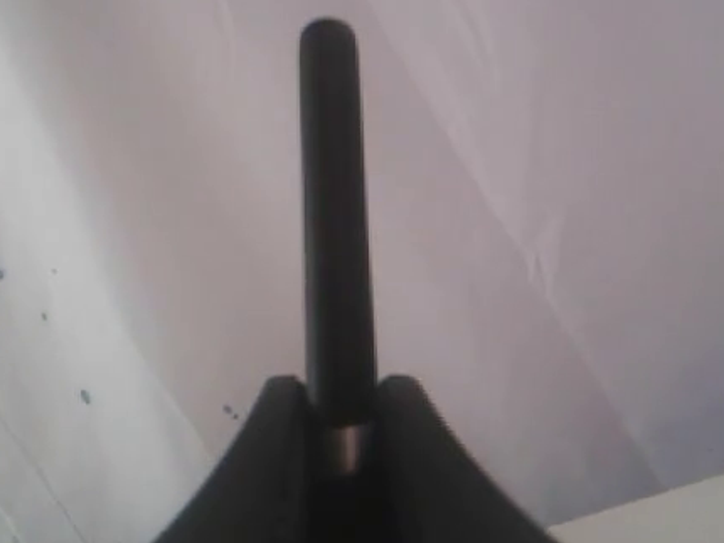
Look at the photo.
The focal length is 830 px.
Pixel (583,269) closer than 10 inches to the lens? no
Which is farther away in this picture, pixel (356,175) or pixel (559,345)? pixel (559,345)
Please report the distance between the lens and pixel (438,194). (in inches) approximately 18.7 inches
What distance separates pixel (162,369) from the camera (inches)? approximately 22.3 inches
Checking: how far is pixel (388,269) from my camera right now (inches)? approximately 19.7 inches
Tell me the distance between the camera and pixel (406,503). (in inches) approximately 3.5 inches
